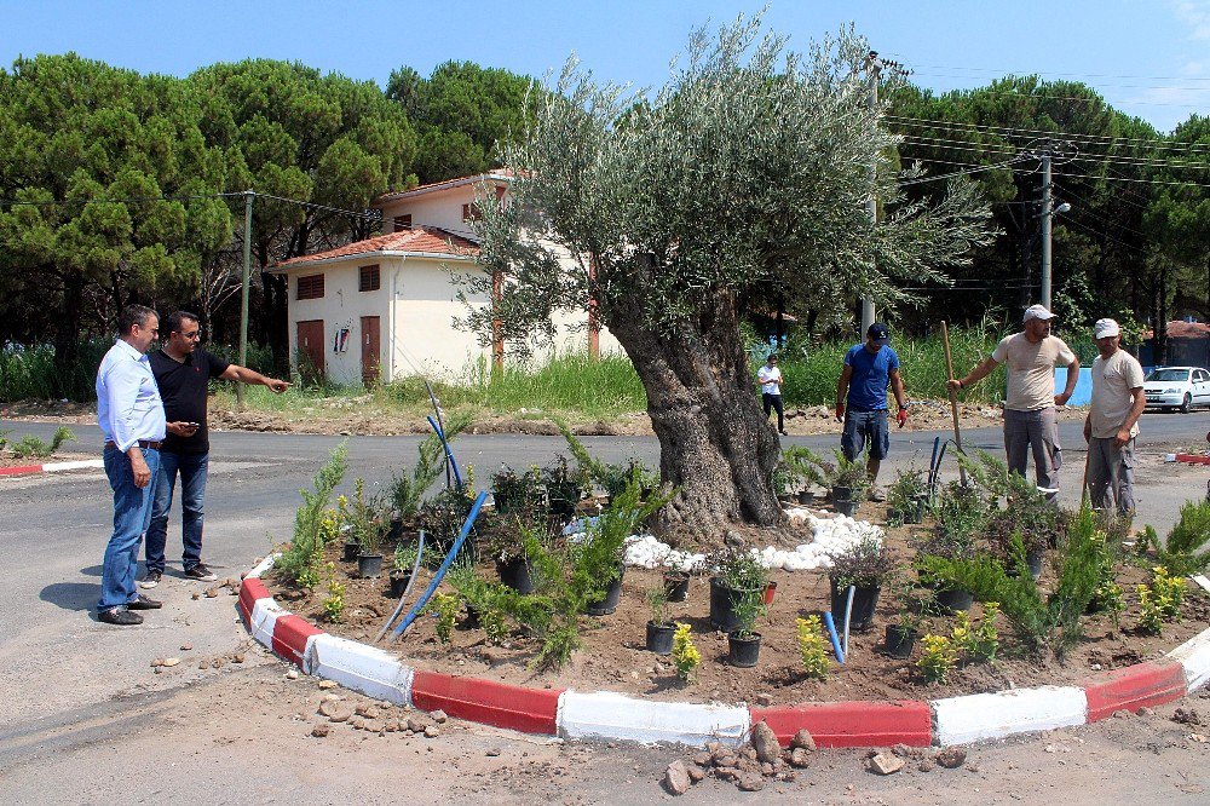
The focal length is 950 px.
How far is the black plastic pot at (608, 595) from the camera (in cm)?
546.5
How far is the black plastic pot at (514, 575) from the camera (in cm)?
586.3
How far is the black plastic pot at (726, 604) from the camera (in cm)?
506.6
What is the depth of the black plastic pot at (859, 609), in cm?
515.6
